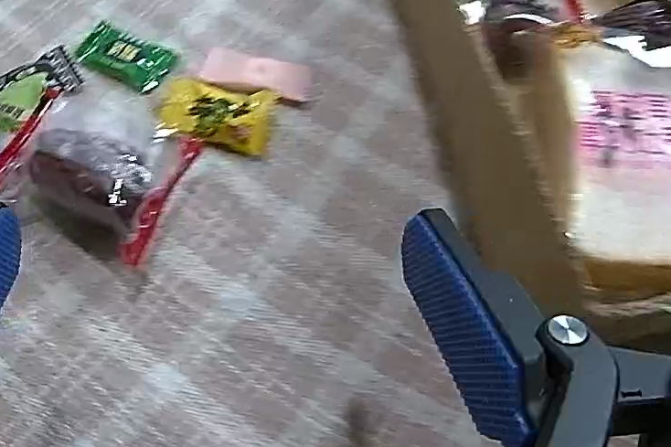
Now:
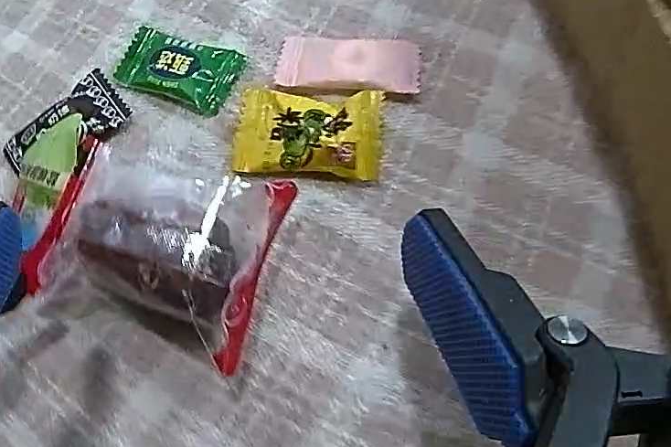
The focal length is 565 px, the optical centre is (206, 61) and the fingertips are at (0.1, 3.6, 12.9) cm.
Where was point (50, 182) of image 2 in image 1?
[15, 115]
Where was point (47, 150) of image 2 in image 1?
[14, 95]
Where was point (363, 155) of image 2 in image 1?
[256, 136]
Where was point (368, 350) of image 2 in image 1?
[240, 277]
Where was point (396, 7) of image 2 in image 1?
[301, 41]
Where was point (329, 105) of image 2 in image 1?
[236, 97]
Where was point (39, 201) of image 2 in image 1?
[3, 128]
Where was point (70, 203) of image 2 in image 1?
[29, 133]
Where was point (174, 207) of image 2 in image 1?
[112, 140]
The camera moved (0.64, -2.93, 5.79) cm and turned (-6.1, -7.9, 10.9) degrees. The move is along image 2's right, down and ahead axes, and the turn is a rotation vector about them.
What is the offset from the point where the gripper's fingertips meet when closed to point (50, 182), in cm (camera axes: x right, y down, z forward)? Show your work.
In image 1: (15, 115)
Lens distortion: small
With the camera's turn undone = (15, 115) rotated by (6.1, 7.9, -10.9) degrees = (106, 81)
Parallax in y = 81 − 182 = -101 px
Pixels from centre = 81 − 61 = 20 px
Depth = (focal length × move down − pixels from centre × move ahead) / parallax = (565 × (-2.93) − 20 × 5.79) / (-101) = (-1655.45 − 115.8) / (-101) = -1771.25 / (-101) = 17.5 cm
Right of the camera ≈ -5.1 cm
Down from the camera ≈ 3.9 cm
From the fingertips = (right, down, depth) − fingertips = (-5.1, 3.9, 17.5) − (0.1, 3.6, 12.9) = (-5.2, 0.3, 4.6) cm
Would closing now pinch that exact spot? no
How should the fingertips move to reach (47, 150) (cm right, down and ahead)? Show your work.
In image 1: (14, 95)
Lens distortion: small
With the camera's turn undone = (14, 95) rotated by (6.1, 7.9, -10.9) degrees = (101, 62)
Parallax in y = 62 − 150 = -88 px
Pixels from centre = 62 − 61 = 1 px
Depth = (focal length × move down − pixels from centre × move ahead) / parallax = (565 × (-2.93) − 1 × 5.79) / (-88) = (-1655.45 − 5.79) / (-88) = -1661.24 / (-88) = 18.9 cm
Right of the camera ≈ -5.6 cm
Down from the camera ≈ 3.1 cm
From the fingertips = (right, down, depth) − fingertips = (-5.6, 3.1, 18.9) − (0.1, 3.6, 12.9) = (-5.7, -0.5, 6.0) cm
Would closing now pinch that exact spot? no
